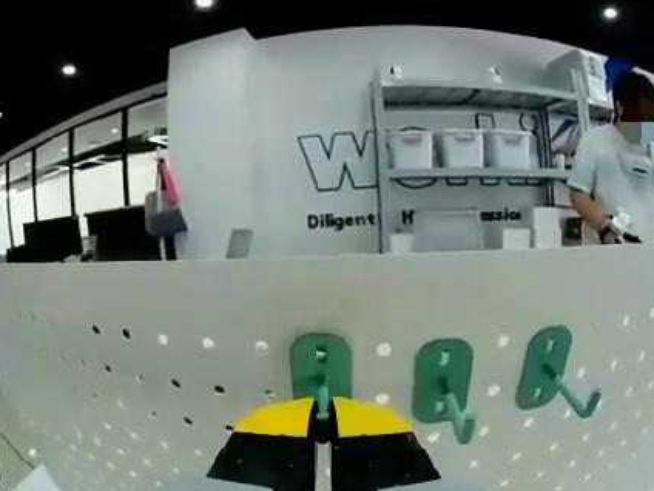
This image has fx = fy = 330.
How far away from the viewer does pixel 329,388 sit, in centimeters?
13 cm
Estimate the camera's range to pixel 158,193. In centimeters, please.
230 cm
Between pixel 404,216 and pixel 329,388, what's the distance, in centimeters?
240 cm
Determine whether pixel 404,216 is located at a distance greater than 100 cm from the camera.
Yes
distance camera pixel 176,253
In centimeters, please.
249 cm
In this picture, how far from the camera is pixel 181,162, in centimeters?
238 cm
